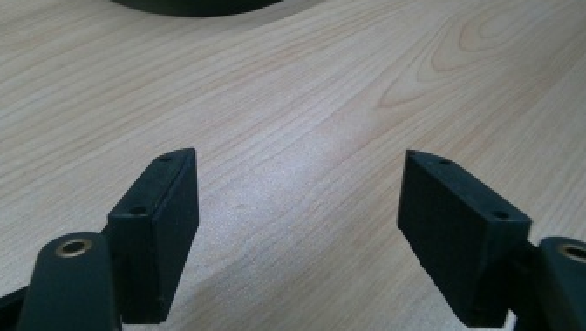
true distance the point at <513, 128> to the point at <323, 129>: 9.0 cm.
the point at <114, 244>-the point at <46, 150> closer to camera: The point at <114, 244>.
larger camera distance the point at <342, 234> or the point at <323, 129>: The point at <323, 129>.
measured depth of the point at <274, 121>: 16.3 cm.
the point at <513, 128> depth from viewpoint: 18.2 cm.
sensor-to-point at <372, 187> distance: 15.0 cm.
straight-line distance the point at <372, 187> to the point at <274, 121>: 4.9 cm.
